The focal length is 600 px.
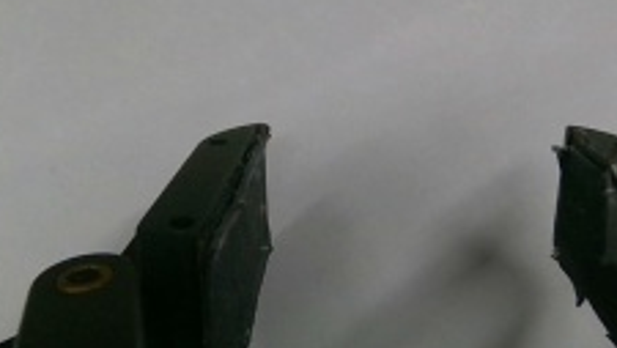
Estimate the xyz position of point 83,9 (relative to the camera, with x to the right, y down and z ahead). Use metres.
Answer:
(-0.051, -0.038, 0.138)

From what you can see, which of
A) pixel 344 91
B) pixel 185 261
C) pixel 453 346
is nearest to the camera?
pixel 185 261

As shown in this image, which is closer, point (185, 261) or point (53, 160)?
point (185, 261)

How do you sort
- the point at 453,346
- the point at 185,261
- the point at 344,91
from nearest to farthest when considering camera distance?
the point at 185,261
the point at 453,346
the point at 344,91

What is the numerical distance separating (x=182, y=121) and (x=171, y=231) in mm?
61

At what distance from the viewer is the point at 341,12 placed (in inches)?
5.57

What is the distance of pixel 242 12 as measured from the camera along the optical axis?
14.0 centimetres

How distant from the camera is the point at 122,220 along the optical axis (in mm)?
113

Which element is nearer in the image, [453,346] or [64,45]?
[453,346]

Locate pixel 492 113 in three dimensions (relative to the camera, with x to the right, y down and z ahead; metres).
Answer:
(0.041, -0.013, 0.129)

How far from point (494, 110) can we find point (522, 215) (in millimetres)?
26

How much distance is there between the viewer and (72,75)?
5.07 inches

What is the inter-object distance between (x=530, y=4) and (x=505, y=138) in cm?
4.4

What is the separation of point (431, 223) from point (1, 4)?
106mm

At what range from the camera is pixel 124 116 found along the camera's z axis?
0.408 ft

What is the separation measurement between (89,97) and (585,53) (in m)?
0.11

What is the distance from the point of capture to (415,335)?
0.10 meters

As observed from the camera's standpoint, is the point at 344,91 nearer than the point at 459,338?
No

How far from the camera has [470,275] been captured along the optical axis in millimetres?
111

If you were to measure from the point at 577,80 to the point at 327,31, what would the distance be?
60 millimetres

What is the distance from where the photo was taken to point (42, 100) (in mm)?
125

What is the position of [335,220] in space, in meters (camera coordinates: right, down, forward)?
(0.006, 0.009, 0.115)

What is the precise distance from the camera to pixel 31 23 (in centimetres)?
13.5
